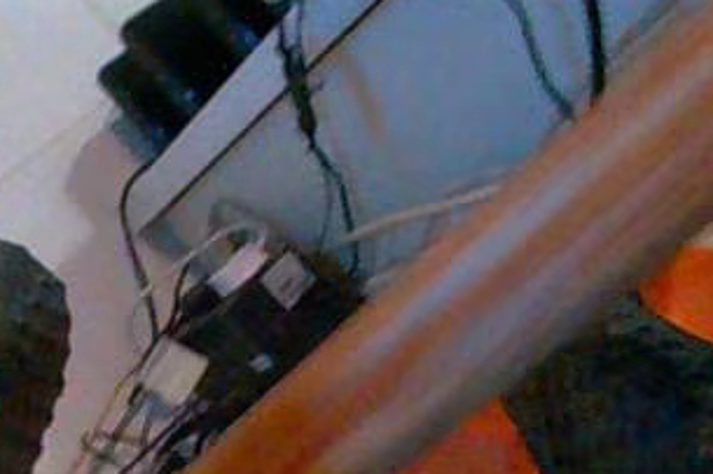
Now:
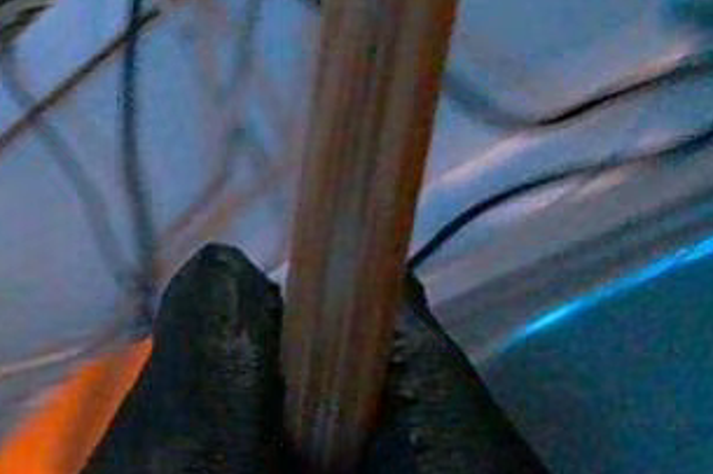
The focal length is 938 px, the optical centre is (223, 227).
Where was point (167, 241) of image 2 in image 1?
[616, 53]
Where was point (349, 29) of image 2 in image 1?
moved
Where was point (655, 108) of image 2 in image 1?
out of view
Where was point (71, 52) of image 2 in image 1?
out of view
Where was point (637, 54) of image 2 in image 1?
out of view
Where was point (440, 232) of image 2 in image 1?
out of view
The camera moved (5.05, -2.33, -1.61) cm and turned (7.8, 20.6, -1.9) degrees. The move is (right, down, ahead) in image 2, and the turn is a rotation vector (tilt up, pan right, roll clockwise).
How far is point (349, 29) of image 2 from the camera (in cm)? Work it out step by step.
Same point in image 1: it moved, so can't triangulate
Depth by eye ~ 6.5 cm
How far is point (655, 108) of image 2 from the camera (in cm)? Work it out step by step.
Same point in image 1: out of view, so can't triangulate
Depth by eye ~ 40.3 cm
